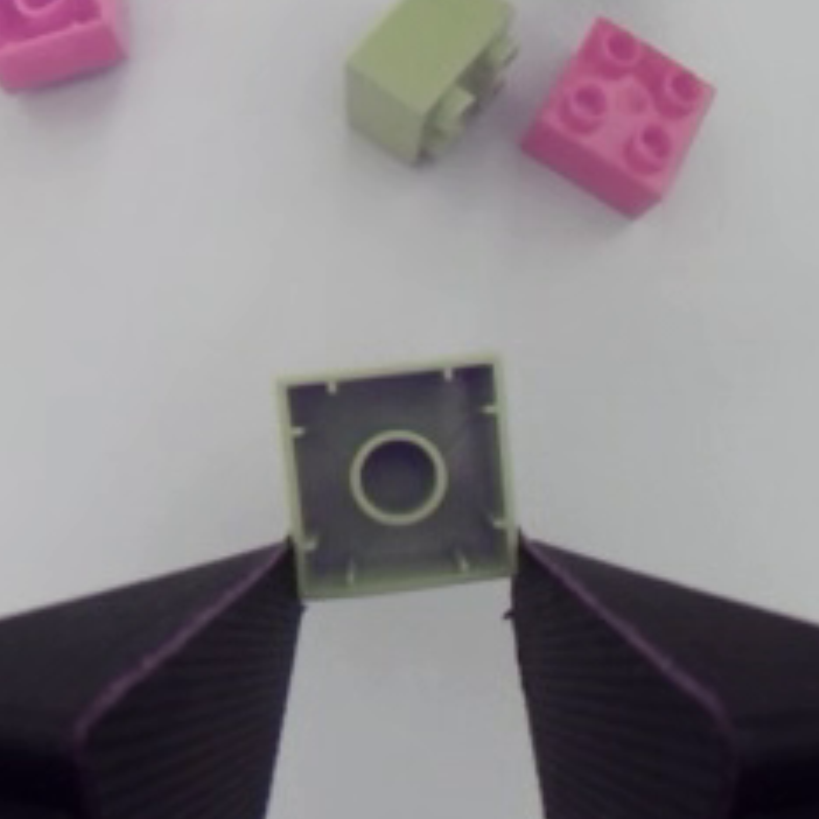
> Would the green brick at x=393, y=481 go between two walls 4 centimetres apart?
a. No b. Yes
b
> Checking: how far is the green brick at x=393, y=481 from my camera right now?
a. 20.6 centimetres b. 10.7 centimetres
b
